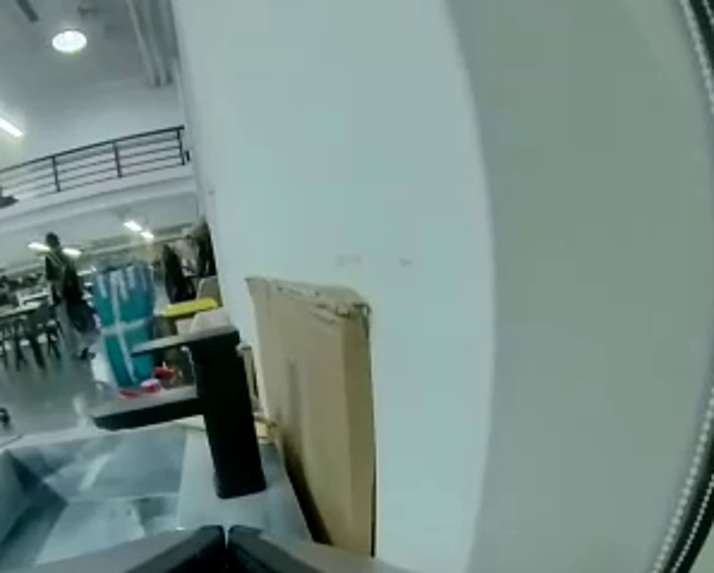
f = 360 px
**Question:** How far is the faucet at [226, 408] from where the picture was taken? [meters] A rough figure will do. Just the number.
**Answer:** 0.32

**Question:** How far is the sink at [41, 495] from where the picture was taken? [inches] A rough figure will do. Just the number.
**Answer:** 16

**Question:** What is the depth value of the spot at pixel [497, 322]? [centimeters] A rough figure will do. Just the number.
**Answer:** 12

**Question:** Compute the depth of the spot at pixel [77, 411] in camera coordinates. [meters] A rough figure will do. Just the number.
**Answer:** 1.83

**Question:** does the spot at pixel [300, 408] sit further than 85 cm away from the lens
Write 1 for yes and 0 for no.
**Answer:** 0

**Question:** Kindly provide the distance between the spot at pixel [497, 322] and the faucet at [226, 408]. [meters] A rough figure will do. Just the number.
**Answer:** 0.28

